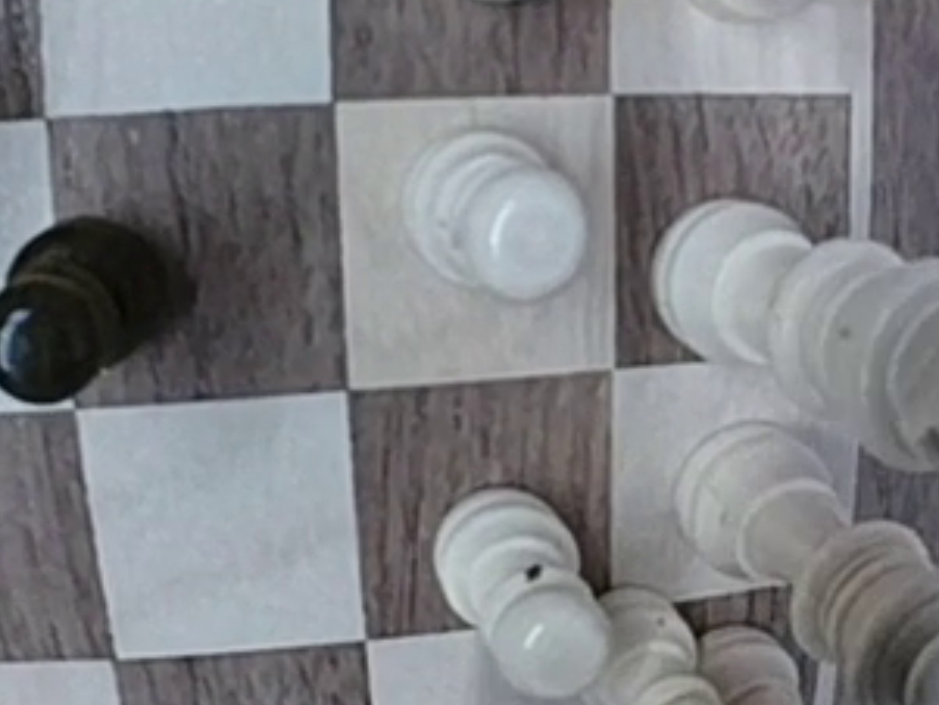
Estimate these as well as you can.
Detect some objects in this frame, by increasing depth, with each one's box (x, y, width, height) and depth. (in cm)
white chess piece: [406, 131, 184, 172]; 8.6 cm
white chess piece: [434, 490, 177, 209]; 10.7 cm

